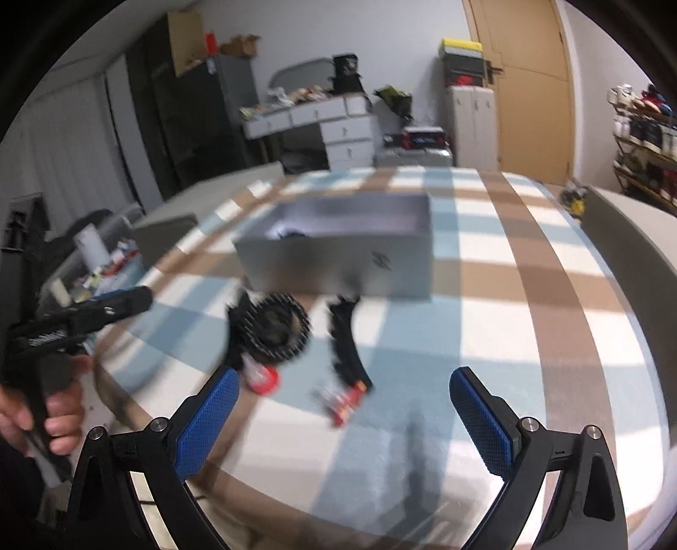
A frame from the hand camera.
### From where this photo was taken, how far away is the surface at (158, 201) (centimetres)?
225.8 centimetres

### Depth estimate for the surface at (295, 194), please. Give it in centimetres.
53.7 centimetres

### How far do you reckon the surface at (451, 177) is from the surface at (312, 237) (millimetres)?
424 millimetres

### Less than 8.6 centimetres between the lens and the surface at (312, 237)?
no

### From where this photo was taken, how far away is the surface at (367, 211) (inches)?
10.9 inches

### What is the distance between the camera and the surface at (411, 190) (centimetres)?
44.2 centimetres

